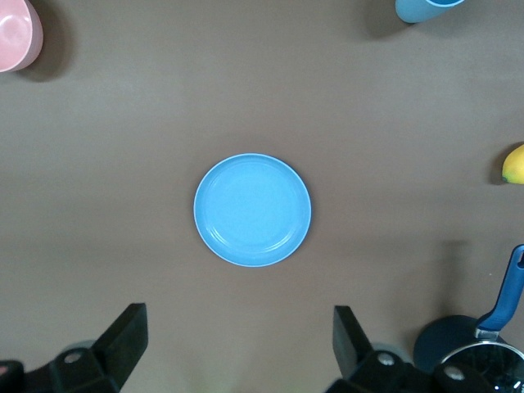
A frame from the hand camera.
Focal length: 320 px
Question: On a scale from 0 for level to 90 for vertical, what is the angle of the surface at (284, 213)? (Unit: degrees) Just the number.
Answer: 2

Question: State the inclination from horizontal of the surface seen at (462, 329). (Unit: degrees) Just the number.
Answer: 86

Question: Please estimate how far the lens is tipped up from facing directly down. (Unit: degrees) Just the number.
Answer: 13

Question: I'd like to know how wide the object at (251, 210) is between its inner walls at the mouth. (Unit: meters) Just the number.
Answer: 0.19

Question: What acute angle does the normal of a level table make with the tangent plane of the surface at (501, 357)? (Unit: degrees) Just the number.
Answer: 82

